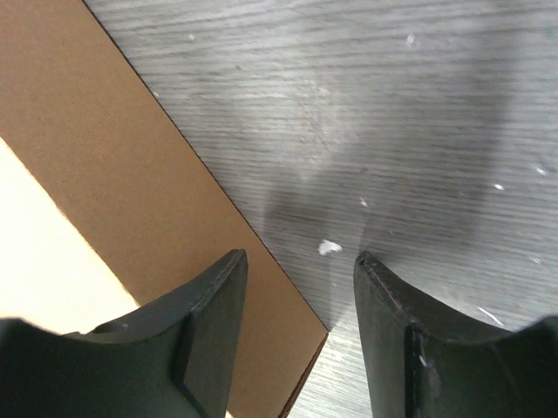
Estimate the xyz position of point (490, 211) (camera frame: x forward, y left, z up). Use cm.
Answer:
(11.4, -6.7, -0.1)

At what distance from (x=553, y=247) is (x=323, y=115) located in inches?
3.32

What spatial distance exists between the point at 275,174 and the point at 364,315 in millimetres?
64

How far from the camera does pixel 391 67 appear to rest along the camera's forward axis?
0.111 metres

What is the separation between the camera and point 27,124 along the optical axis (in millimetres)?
126

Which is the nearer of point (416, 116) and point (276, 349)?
point (416, 116)

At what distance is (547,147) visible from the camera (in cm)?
9.9

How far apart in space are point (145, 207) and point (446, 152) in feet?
0.347

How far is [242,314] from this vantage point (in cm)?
15.1

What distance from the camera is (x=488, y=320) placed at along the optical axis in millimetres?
131

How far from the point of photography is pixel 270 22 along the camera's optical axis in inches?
4.88

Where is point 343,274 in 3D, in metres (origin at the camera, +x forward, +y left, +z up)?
(0.156, -0.027, -0.028)

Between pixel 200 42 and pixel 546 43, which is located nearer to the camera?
pixel 546 43

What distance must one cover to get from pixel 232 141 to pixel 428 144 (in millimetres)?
77

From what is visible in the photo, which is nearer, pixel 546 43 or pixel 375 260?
pixel 546 43

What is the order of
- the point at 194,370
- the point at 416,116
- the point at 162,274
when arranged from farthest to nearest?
the point at 162,274, the point at 416,116, the point at 194,370

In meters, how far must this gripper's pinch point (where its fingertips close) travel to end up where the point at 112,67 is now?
0.106

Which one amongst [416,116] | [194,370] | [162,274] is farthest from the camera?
[162,274]

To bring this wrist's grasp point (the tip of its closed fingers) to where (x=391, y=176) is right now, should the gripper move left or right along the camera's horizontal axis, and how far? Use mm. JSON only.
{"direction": "right", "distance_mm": 30}

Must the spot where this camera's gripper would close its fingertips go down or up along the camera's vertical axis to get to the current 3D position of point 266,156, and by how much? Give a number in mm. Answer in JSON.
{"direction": "up", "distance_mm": 41}

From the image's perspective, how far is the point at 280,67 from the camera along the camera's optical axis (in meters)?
0.129

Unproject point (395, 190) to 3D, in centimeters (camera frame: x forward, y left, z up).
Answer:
(12.8, -4.0, 0.6)

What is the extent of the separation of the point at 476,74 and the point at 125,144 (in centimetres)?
12.1

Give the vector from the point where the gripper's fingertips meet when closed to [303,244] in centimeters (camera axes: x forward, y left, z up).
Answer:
(1.1, -0.3, 0.5)

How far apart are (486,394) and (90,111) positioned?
0.481 ft

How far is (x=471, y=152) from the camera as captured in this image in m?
0.110

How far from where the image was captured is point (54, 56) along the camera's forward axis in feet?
0.461
